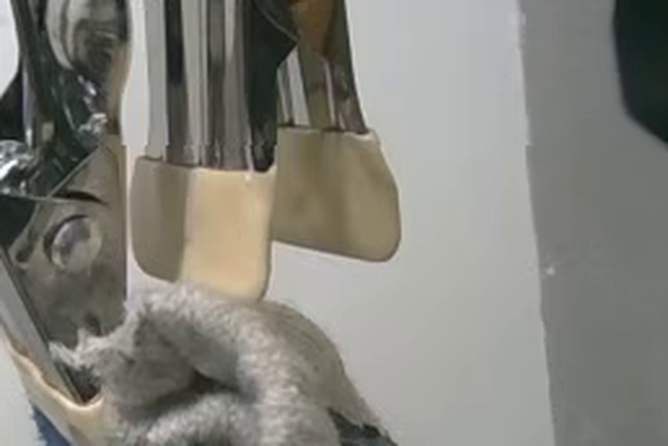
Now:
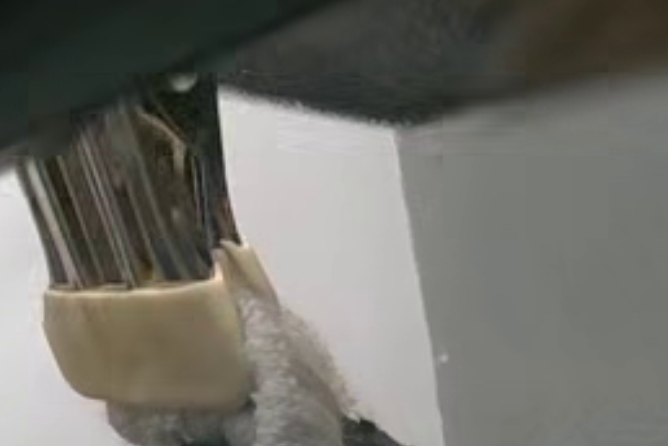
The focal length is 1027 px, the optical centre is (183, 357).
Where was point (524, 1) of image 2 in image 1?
moved
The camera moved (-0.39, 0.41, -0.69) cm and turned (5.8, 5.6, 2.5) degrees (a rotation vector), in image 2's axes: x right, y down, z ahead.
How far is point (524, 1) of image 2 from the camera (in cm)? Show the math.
Same point in image 1: it moved, so can't triangulate
Depth ≈ 5.6 cm
